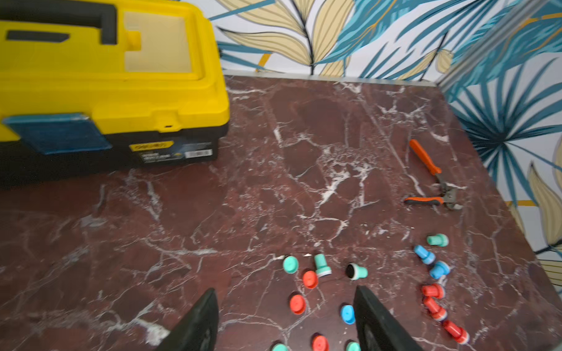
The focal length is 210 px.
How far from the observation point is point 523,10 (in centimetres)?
55.1

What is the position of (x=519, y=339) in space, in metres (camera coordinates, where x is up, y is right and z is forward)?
(-0.331, 0.513, 0.427)

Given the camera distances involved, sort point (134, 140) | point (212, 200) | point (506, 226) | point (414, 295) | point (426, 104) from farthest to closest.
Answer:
point (426, 104)
point (506, 226)
point (414, 295)
point (212, 200)
point (134, 140)

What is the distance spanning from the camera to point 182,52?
0.26 metres

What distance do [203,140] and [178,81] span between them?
4.00 inches

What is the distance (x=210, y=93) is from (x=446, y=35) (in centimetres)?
72.4

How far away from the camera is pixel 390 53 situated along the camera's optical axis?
60.6 centimetres

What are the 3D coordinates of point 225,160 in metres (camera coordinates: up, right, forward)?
(0.028, -0.108, 0.414)

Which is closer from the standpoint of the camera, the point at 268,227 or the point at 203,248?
the point at 203,248

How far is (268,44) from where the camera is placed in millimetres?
497

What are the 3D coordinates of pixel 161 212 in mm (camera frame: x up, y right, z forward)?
(-58, -198, 350)

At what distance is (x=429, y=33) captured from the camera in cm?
57.7

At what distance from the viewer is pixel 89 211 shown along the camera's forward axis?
32.6 cm

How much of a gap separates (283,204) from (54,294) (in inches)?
13.44

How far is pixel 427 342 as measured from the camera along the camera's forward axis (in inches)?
14.85

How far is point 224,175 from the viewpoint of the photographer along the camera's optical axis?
0.40 metres

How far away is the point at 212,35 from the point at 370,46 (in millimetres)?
456

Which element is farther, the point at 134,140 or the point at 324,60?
the point at 324,60

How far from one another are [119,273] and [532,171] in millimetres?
998

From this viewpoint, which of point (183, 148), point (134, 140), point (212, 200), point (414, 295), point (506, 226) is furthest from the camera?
point (506, 226)

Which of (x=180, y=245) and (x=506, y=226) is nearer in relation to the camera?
(x=180, y=245)

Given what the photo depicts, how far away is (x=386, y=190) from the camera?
0.49m

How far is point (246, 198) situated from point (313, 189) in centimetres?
14.2
